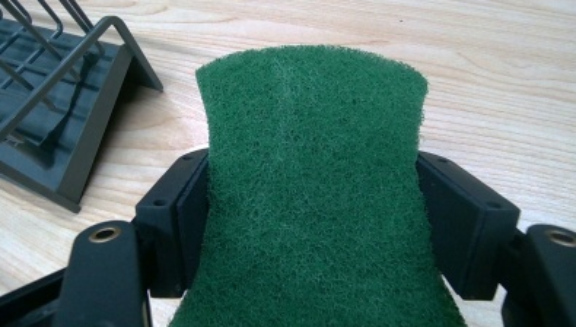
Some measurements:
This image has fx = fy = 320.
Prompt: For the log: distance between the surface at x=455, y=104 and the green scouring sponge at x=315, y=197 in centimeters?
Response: 14.2

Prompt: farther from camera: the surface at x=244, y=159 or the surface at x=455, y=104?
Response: surface at x=455, y=104

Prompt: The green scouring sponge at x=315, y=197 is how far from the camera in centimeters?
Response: 8.0

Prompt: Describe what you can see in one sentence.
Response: A green scouring pad is held between black gripper fingers above a pale wood-grain surface, with part of a dark grey rack at the upper left.

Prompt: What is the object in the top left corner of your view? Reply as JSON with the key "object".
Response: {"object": "dark grey rack"}

